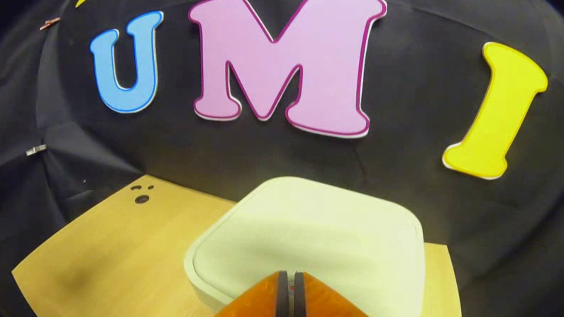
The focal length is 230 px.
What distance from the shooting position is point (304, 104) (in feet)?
1.225

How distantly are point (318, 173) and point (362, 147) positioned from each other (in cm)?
11.2

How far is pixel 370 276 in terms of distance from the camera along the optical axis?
0.502 ft

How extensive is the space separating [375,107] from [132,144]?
0.702 metres

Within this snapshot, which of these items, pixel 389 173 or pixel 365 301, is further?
pixel 389 173

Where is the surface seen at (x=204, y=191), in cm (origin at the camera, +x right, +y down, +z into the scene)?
(-24.4, 11.4, 67.8)

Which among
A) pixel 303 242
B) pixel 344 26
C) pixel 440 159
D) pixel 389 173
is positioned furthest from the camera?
pixel 389 173

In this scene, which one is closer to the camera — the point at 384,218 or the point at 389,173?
the point at 384,218

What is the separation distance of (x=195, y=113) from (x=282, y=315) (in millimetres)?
473

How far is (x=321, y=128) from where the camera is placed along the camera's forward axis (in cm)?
38.7

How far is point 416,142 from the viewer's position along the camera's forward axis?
0.345 metres

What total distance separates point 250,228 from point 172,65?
0.424 metres

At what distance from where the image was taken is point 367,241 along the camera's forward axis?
19.7cm

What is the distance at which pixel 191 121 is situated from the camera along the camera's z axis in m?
0.486

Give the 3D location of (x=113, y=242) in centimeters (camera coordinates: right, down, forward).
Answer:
(-45.5, 23.8, 44.2)

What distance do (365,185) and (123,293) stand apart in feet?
1.916

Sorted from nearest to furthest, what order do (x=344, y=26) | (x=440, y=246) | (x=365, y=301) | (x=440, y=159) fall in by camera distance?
(x=365, y=301) < (x=344, y=26) < (x=440, y=159) < (x=440, y=246)

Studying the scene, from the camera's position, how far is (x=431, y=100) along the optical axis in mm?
295

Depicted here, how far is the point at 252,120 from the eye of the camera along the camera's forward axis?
43.0 centimetres

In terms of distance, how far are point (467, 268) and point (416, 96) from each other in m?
0.649

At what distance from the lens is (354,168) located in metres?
0.419

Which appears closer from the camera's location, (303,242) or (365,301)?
(365,301)

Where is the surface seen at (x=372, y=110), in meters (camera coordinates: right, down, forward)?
(0.145, -0.092, 0.343)
